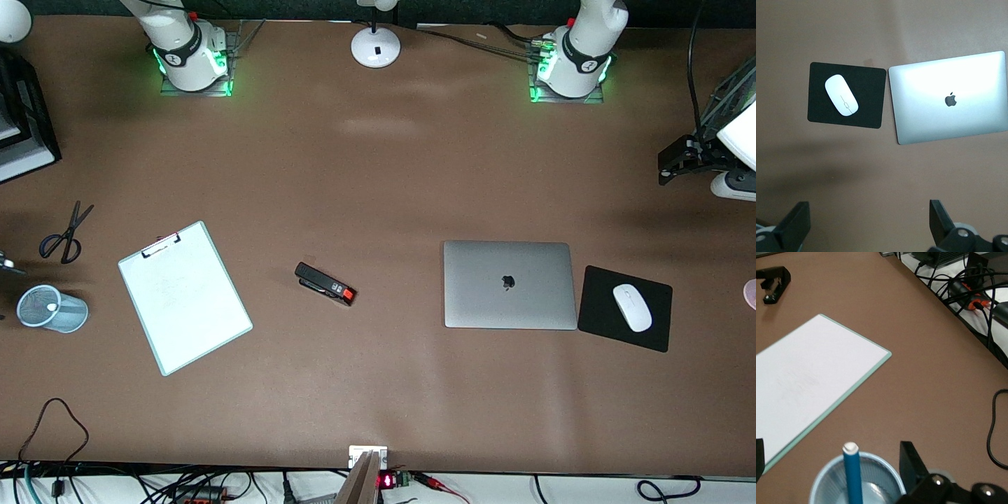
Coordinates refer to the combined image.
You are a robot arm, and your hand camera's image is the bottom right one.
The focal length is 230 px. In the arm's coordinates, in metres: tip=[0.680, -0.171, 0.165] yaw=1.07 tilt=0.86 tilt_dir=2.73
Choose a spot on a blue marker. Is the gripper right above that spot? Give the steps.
Blue marker: at (852, 477)
Spot straight below the gripper: (846, 478)
Offset right in the image ≈ 0.006 m
Offset up in the image ≈ 0.001 m
Image right, in the arm's axes = (cos(yaw), sin(yaw)) = (cos(1.07), sin(1.07)) = (0.480, 0.877)
Image up, in the arm's axes = (-sin(yaw), cos(yaw)) = (-0.877, 0.480)
Move = offset right * image right + offset up * image up = 0.006 * (0.480, 0.877) + 0.001 * (-0.877, 0.480) = (0.002, 0.006) m
Target = tip + move = (0.680, -0.171) + (0.002, 0.006) = (0.682, -0.165) m
Length of the move = sqrt(0.002^2 + 0.006^2) = 0.006 m
Lined up (within 0.02 m)? 0.006 < 0.02, so yes
